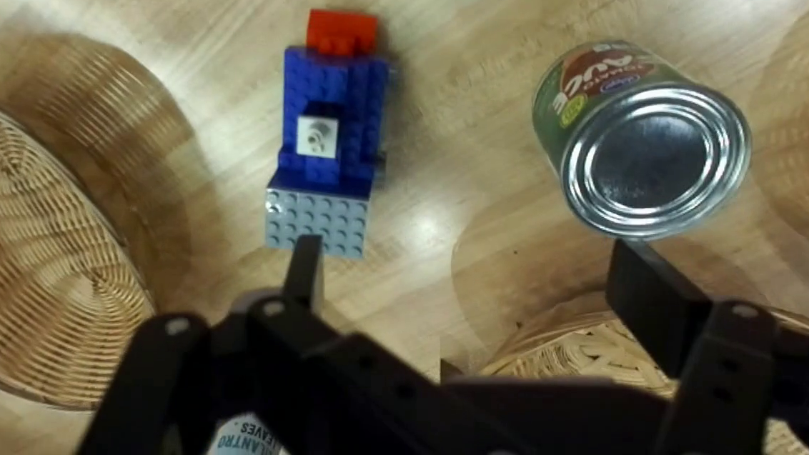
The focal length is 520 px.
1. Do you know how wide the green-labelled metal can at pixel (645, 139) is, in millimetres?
roughly 65 millimetres
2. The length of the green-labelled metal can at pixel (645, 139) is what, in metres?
roughly 0.092 metres
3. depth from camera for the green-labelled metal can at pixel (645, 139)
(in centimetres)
roughly 19.3 centimetres
